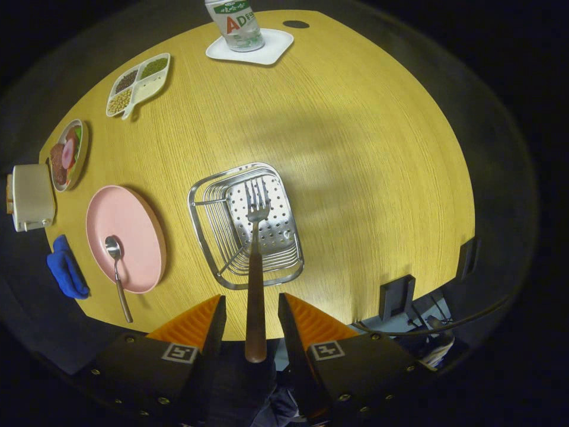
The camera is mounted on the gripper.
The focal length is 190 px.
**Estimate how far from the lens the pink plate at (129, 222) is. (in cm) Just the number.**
22.7

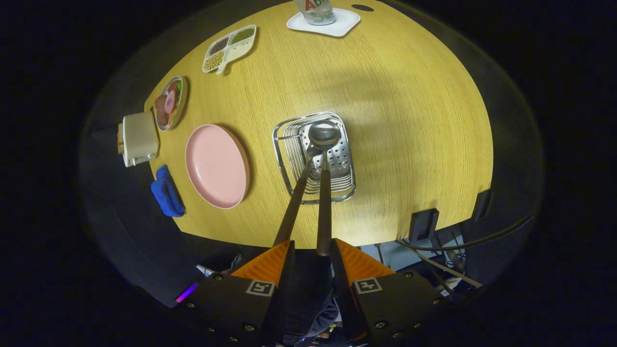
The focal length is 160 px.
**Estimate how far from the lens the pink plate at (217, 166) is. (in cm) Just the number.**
29.5

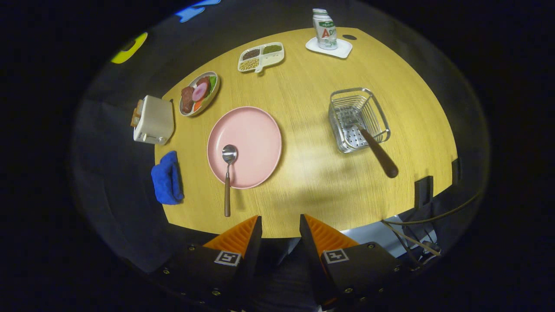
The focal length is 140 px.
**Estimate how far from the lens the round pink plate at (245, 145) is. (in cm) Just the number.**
30.8

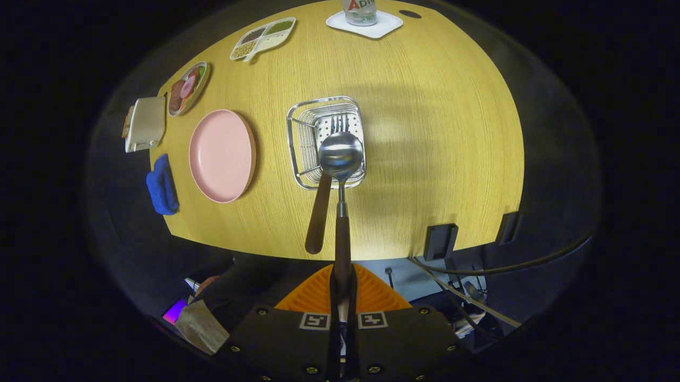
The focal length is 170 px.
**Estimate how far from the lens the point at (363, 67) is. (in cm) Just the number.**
20.6

